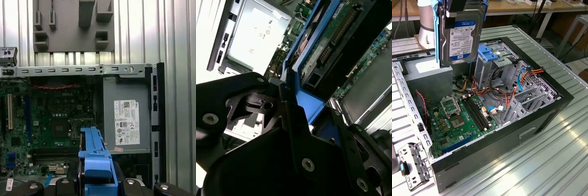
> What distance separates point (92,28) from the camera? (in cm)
It's 46.9 cm away.
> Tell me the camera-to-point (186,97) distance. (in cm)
Approximately 49.7 cm.
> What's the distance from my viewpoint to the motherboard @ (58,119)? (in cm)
The motherboard @ (58,119) sits about 45.0 cm away.
